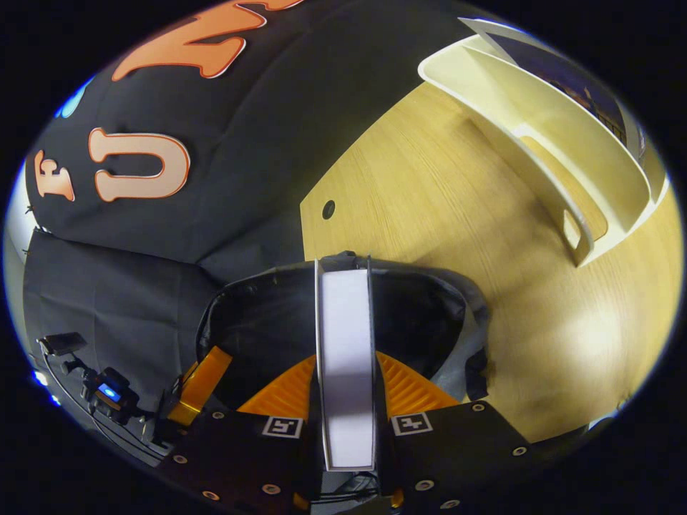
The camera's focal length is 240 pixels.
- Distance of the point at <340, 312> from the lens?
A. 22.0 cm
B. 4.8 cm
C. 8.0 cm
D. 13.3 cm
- D
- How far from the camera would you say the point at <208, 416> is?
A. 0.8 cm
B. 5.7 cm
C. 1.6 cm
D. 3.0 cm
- B
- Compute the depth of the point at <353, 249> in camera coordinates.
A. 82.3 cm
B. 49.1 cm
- B
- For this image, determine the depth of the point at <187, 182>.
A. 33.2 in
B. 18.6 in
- B
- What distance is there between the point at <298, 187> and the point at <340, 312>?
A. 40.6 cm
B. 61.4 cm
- B
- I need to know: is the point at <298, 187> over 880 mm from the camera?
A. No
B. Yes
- A
